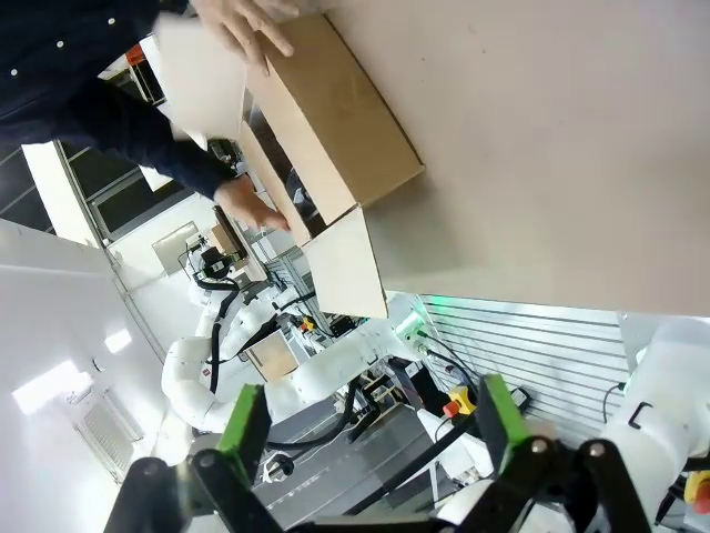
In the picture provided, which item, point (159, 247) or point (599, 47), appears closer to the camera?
point (599, 47)

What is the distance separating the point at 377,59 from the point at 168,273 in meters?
5.34

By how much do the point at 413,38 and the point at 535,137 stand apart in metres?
0.16

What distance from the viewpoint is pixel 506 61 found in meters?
0.28

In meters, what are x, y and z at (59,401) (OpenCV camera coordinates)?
(-1.970, 0.832, 2.049)

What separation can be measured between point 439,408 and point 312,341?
998 mm

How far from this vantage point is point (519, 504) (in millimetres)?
73

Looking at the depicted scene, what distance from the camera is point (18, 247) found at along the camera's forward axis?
247.1cm

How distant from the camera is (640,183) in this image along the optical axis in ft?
0.78

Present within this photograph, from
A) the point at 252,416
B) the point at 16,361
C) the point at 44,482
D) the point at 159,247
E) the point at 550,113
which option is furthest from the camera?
the point at 159,247

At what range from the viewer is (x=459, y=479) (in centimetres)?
103.3

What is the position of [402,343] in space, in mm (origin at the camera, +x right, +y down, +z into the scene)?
(121, 178, 1040)

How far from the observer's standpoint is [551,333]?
0.65 metres

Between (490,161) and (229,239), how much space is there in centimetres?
249.2

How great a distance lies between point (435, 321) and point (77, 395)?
2.68 m

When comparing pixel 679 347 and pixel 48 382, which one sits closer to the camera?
pixel 679 347

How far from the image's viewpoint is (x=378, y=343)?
3.390ft

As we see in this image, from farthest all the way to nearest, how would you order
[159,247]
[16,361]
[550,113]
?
[159,247], [16,361], [550,113]

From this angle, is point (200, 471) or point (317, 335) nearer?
point (200, 471)

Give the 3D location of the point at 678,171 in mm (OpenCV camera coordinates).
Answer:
(221, -72, 205)

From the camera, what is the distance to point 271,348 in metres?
3.44

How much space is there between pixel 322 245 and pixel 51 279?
3.49 m

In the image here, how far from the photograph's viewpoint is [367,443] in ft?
13.45
